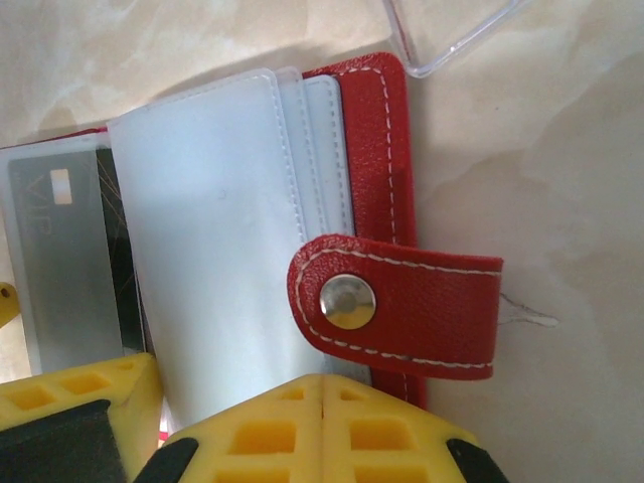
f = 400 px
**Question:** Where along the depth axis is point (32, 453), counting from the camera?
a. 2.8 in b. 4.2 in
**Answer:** a

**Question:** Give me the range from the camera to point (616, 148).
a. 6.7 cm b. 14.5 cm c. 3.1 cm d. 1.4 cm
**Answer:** a

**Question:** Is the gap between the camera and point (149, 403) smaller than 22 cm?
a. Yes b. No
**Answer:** a

